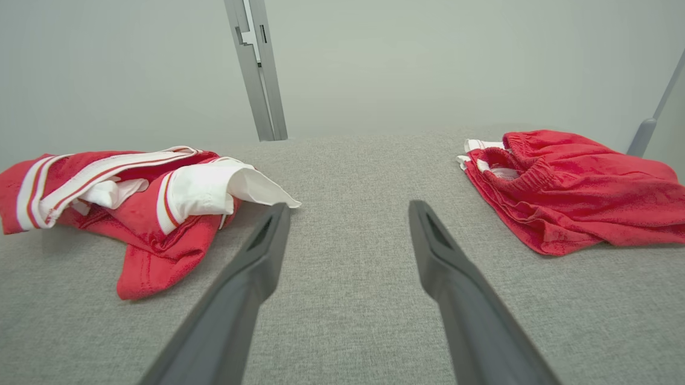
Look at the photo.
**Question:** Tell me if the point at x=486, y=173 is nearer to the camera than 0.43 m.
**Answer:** Yes.

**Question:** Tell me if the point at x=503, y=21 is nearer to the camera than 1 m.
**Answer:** Yes.

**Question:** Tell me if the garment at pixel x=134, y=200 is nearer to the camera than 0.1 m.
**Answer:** No.

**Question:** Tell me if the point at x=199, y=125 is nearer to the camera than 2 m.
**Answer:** Yes.

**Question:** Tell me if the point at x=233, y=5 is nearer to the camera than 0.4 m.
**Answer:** No.

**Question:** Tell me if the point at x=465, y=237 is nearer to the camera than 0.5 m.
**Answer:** Yes.

